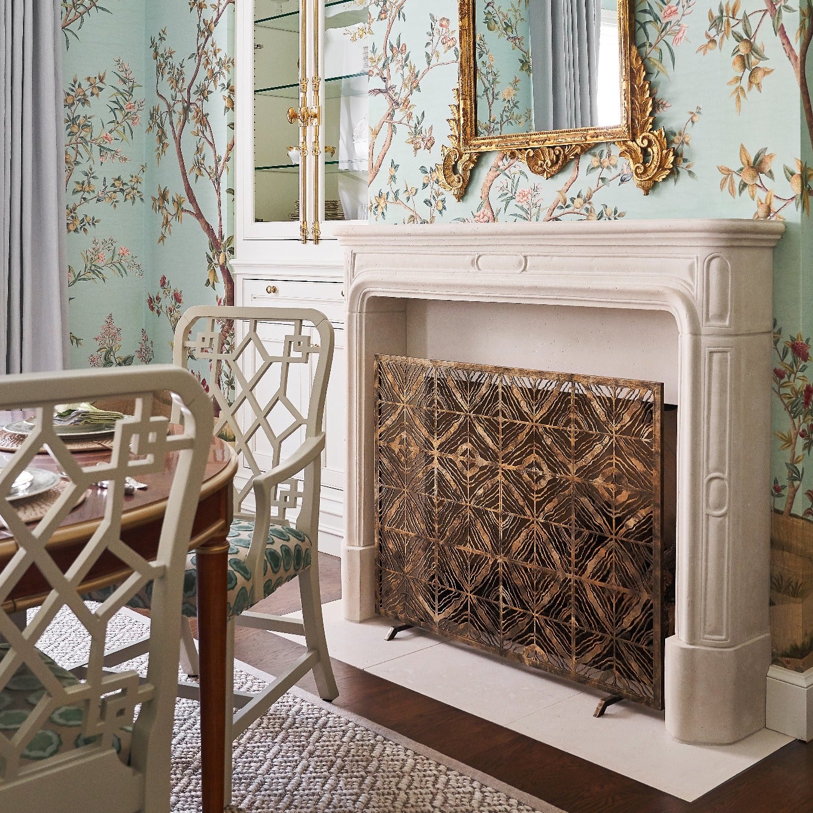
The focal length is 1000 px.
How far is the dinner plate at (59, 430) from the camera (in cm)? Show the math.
Endpoints: (2, 427), (113, 432)
Real size ≈ 21.7 cm
Apparent size = √((113 - 2)² + (432 - 427)²) = 111 px
Distance = focal length × real size / apparent size = 1000 × 21.7 / 111 = 195.5 cm
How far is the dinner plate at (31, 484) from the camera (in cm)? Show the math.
Endpoints: (6, 497), (60, 479)
Real size ≈ 8.6 cm
Apparent size = √((60 - 6)² + (497 - 479)²) = 57 px
Distance = focal length × real size / apparent size = 1000 × 8.6 / 57 = 150.9 cm
